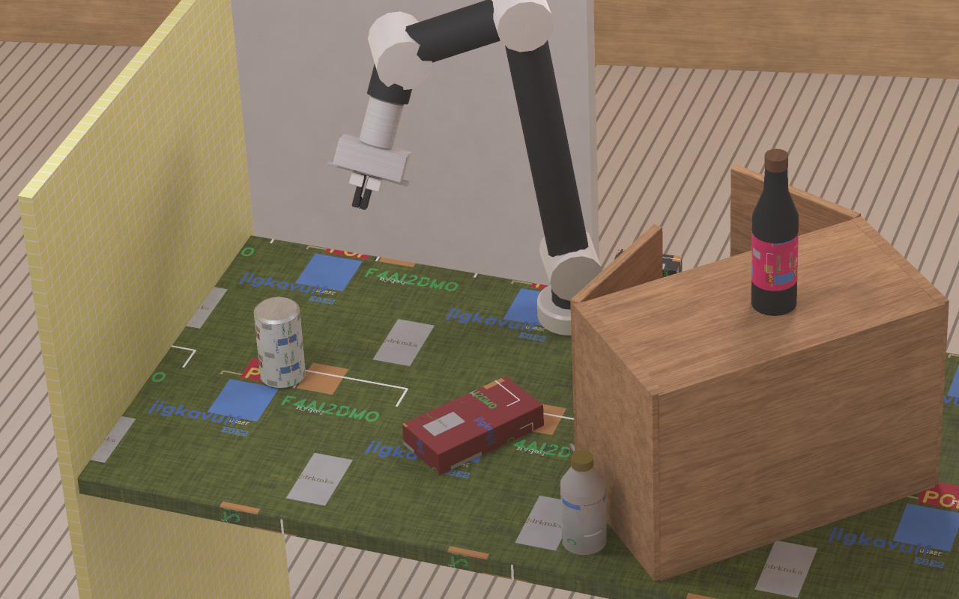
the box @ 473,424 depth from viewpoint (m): 4.33
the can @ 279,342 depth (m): 4.42
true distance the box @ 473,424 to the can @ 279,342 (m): 0.31
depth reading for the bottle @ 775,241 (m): 3.98
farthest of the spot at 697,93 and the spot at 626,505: spot at 697,93
